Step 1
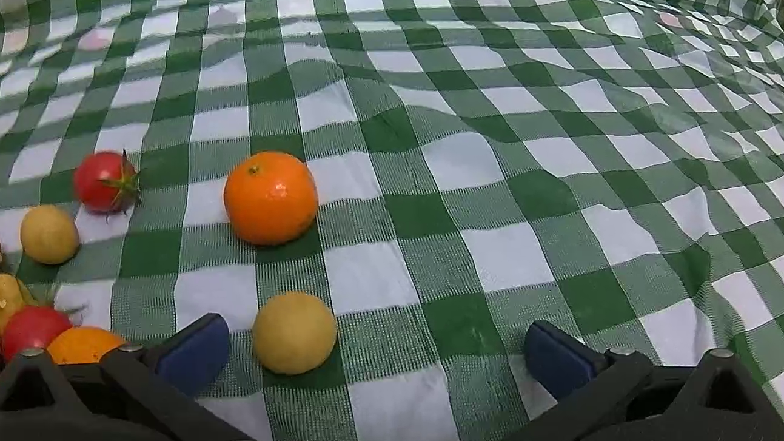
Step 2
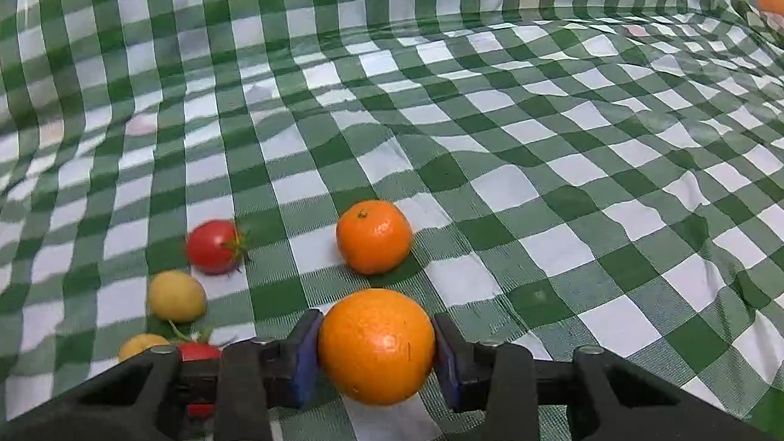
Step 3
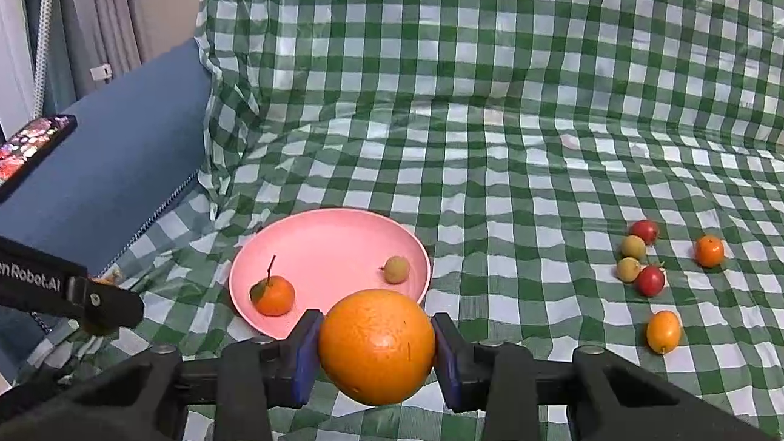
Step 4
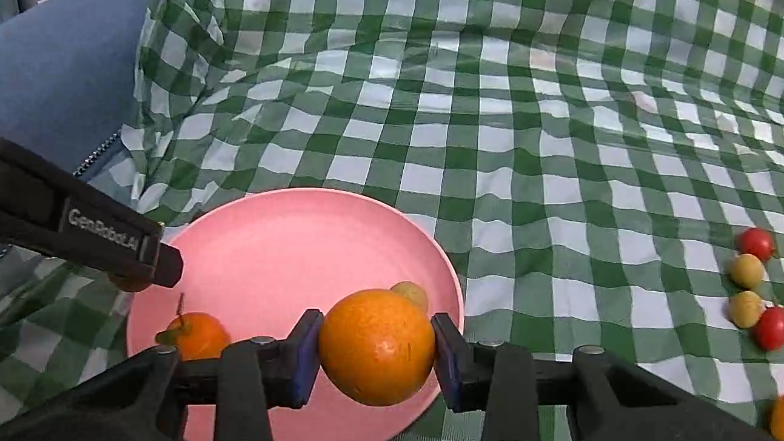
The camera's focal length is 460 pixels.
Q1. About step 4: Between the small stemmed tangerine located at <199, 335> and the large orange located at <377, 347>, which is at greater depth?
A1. The small stemmed tangerine.

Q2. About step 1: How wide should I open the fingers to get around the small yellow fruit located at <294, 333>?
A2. 0.027 m.

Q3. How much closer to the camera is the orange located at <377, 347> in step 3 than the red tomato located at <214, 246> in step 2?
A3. 0.118 m.

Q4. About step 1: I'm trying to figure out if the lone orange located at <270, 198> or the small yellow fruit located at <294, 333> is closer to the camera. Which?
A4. The small yellow fruit.

